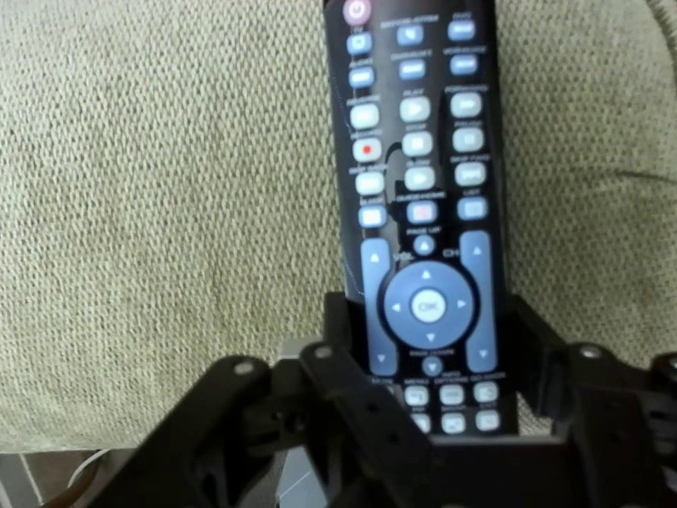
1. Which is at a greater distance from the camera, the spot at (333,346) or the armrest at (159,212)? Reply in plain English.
Depth comparison of the spot at (333,346) and the armrest at (159,212): the farther is the armrest at (159,212).
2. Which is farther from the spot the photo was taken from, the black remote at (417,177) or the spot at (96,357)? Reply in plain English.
Of the two, the black remote at (417,177) and the spot at (96,357), the farther is the spot at (96,357).
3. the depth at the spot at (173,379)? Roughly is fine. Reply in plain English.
The spot at (173,379) has a depth from the camera of 23 centimetres.
